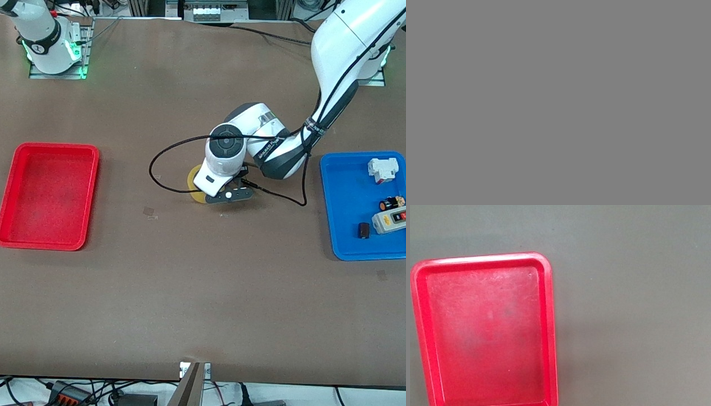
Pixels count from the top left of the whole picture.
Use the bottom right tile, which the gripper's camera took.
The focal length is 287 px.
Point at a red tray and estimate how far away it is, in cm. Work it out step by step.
Position in the image: (489, 339)
Opposite edges: (419, 343), (555, 334)
Size in the image = sqrt((555 - 419)^2 + (343 - 334)^2) = 136 px
Physical size ≈ 26.7 cm
Depth = focal length * physical size / size in the image = 287 * 26.7 / 136 = 56.3 cm
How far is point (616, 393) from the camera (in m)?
0.616
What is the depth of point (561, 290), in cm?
56.2
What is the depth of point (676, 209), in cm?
52.9
